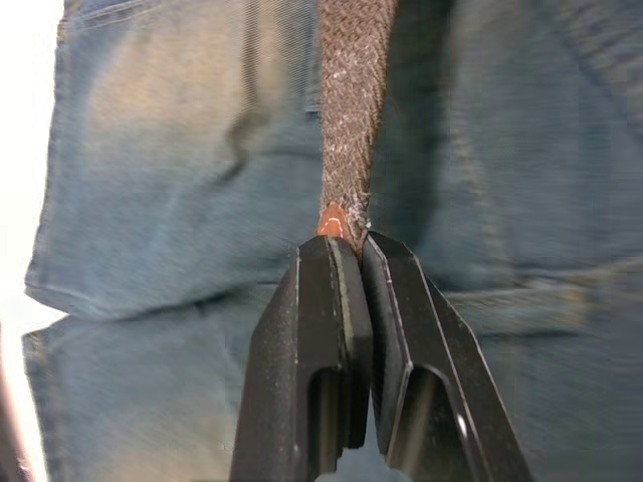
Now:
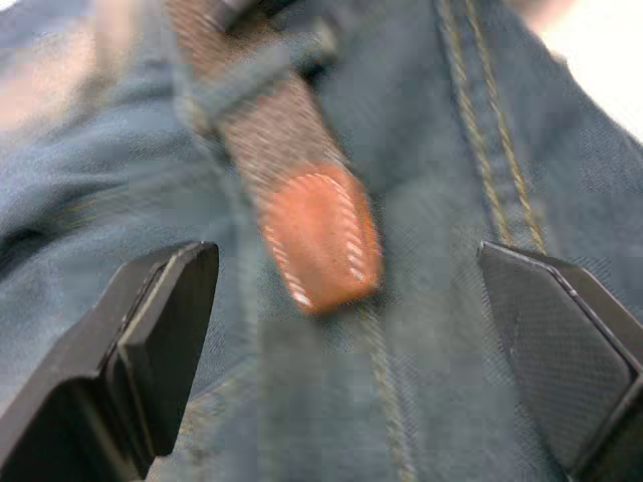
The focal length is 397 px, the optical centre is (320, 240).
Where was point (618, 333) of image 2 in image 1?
on the gripper
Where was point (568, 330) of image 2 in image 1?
on the gripper
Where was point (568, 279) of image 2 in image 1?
on the gripper
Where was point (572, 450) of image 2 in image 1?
on the gripper
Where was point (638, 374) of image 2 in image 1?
on the gripper
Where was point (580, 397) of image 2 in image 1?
on the gripper
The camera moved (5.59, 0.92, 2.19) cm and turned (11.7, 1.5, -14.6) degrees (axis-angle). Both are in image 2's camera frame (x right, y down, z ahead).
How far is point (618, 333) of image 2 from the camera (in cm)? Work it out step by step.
Same point in image 1: it moves with the camera, so can't triangulate
Estimated depth ≈ 6.0 cm
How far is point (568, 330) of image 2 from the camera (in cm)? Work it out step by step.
Same point in image 1: it moves with the camera, so can't triangulate
Estimated depth ≈ 6.8 cm
